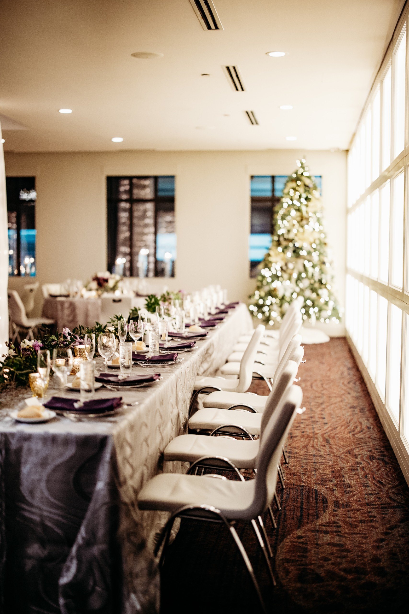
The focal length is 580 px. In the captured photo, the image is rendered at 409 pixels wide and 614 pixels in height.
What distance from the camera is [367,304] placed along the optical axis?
6.95m

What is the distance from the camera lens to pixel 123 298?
815 cm

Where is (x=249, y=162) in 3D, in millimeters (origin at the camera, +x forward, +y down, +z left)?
(11312, -2825, -880)

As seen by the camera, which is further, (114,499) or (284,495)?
(284,495)

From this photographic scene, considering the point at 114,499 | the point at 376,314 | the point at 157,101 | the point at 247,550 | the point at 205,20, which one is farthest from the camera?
the point at 157,101

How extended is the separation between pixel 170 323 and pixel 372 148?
11.2 ft

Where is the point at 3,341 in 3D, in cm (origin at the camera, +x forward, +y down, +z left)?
(595, 36, 206)

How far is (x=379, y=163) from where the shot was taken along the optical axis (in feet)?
18.9

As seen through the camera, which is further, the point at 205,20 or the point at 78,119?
the point at 78,119

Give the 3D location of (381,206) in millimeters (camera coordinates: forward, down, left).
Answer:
(5543, -965, -1695)

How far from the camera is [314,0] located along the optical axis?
173 inches

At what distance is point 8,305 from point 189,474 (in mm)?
7072

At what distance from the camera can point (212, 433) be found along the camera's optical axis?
3.23m

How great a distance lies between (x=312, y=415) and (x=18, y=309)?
504 centimetres

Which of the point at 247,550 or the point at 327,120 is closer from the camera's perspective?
the point at 247,550

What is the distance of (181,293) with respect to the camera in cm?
655

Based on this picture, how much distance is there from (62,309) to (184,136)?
3.75m

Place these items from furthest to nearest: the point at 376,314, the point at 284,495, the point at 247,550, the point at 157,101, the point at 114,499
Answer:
1. the point at 157,101
2. the point at 376,314
3. the point at 284,495
4. the point at 247,550
5. the point at 114,499

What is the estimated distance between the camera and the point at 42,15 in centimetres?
477

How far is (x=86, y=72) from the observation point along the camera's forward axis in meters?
6.27

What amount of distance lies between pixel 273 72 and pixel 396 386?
3603 millimetres

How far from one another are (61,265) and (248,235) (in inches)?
153

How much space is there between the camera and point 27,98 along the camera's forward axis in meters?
7.43
